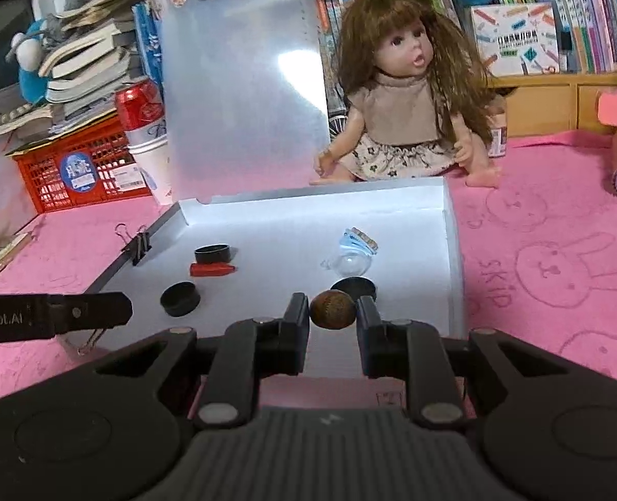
### If I'm looking through this camera, how far away is the spot at pixel (363, 47)? Tell me briefly.
Roughly 353 millimetres from the viewpoint.

### From where this photo was taken, how far away is the spot at pixel (310, 371)? Tell me briefly.
About 233 millimetres from the camera.

### how much further is the spot at pixel (410, 217) than the spot at pixel (367, 481) from the cam
Tell me briefly.
My estimate is 307 millimetres.

### How far is it from the spot at pixel (291, 232) over to the spot at pixel (367, 481)? Tell me briefly.
Looks like 336 millimetres.

